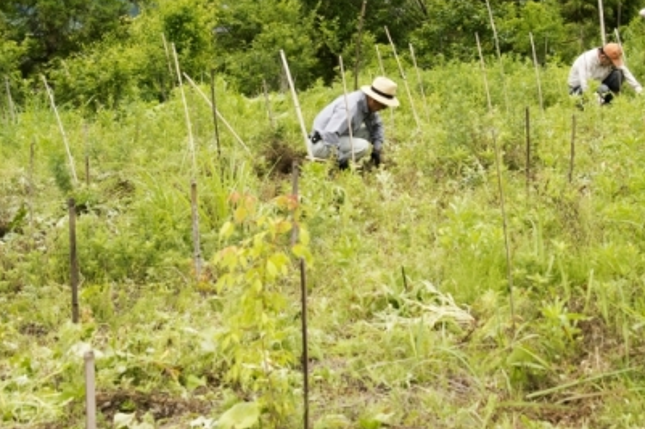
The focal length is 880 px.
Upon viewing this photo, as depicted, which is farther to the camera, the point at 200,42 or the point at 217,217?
the point at 200,42

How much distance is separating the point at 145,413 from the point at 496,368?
1315 millimetres

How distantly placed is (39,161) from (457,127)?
3592mm

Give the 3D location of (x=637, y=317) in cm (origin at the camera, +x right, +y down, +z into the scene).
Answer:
(117, 38, 334)

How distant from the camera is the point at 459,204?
5.02 metres

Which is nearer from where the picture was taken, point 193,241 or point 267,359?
point 267,359

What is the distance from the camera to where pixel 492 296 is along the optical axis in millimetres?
3754

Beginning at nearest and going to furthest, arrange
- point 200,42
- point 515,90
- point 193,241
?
point 193,241, point 515,90, point 200,42

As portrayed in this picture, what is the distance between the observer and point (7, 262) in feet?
16.8

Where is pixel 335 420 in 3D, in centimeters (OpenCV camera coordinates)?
(4, 69, 297)

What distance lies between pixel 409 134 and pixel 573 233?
3.54m

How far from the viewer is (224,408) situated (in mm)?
3177

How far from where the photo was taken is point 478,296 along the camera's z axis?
13.0 feet

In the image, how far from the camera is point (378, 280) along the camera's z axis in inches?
167

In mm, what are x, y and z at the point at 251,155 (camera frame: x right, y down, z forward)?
(-537, -452, 6663)

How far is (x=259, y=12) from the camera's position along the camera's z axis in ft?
87.8

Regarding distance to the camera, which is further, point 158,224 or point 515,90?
point 515,90

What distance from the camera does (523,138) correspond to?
6.70m

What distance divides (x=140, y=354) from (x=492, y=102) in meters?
5.76

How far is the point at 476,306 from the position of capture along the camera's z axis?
3.86 m

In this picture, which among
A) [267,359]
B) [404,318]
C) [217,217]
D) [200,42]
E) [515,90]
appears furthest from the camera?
[200,42]

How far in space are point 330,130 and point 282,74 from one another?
963 centimetres

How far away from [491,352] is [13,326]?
2262 mm
